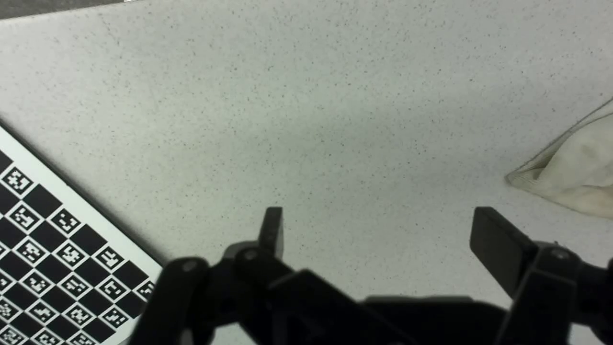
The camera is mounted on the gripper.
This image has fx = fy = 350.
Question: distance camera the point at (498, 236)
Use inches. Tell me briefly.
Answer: Somewhere near 5.4 inches.

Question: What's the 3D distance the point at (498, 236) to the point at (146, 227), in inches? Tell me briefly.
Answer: Approximately 15.0 inches.

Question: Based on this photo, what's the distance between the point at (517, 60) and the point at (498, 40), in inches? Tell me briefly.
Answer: It's about 1.2 inches.

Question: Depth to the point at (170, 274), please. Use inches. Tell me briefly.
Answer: 4.1 inches.

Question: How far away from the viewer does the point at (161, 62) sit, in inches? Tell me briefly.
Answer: I'd say 13.3 inches.

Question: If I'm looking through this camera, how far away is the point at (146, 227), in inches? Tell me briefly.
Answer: The depth is 16.2 inches.

